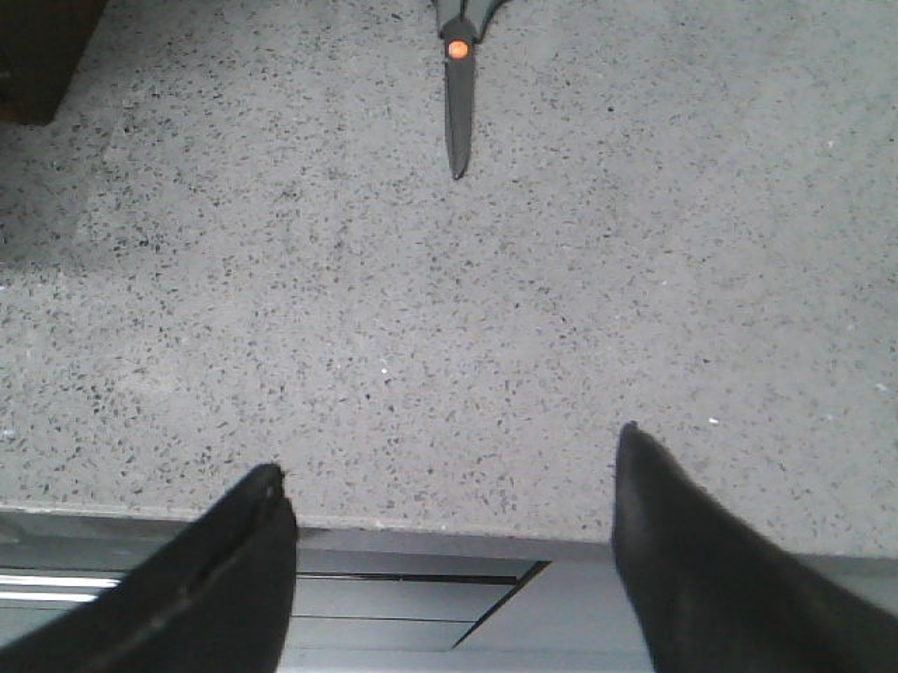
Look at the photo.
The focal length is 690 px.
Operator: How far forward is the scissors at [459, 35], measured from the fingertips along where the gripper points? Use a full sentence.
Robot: Along the tool axis, the scissors at [459, 35] sit beyond the tool tip by 11.4 in.
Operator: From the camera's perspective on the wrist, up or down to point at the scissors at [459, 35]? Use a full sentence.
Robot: Aiming the end effector at the scissors at [459, 35] requires, in the camera image, a move up.
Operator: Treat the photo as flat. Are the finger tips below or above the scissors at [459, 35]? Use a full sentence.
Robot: In the photo, the finger tips are below the scissors at [459, 35].
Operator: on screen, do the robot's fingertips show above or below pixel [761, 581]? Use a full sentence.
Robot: In the photo, the robot's fingertips are above pixel [761, 581].
